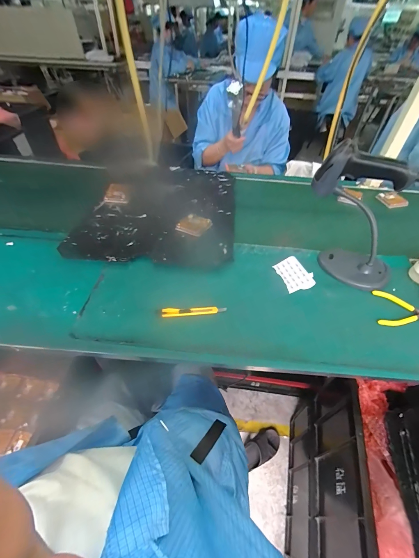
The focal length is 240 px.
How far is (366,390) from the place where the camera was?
558mm

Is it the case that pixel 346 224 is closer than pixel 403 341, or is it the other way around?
pixel 403 341

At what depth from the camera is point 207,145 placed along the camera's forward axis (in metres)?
1.279

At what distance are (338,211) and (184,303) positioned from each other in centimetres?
62.0

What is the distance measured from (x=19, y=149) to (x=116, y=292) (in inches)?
51.29

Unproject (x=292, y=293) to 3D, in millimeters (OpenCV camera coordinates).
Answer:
(189, 38, 542)

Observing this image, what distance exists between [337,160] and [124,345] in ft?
1.772

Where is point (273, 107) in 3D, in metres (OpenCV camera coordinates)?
(0.295, -0.758, 1.197)

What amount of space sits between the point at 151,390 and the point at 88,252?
390 mm

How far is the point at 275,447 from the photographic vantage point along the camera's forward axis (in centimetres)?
94.2

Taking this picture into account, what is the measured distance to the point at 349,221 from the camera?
78.2 centimetres

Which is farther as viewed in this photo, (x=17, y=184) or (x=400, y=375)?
(x=17, y=184)

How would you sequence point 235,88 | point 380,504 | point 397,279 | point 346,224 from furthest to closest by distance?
point 235,88
point 346,224
point 397,279
point 380,504

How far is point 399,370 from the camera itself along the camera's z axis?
16.07 inches

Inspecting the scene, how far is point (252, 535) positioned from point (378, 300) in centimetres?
50.8

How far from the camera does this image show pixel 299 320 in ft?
1.620

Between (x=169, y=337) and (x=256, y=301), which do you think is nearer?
(x=169, y=337)

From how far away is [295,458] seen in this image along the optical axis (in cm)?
92.3

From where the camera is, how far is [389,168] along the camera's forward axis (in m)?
0.462

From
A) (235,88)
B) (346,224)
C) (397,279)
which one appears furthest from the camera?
(235,88)

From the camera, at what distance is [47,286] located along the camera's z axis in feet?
1.857

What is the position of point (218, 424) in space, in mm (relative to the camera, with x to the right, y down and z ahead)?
(19, 325, 495)

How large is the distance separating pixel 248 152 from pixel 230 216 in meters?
0.694
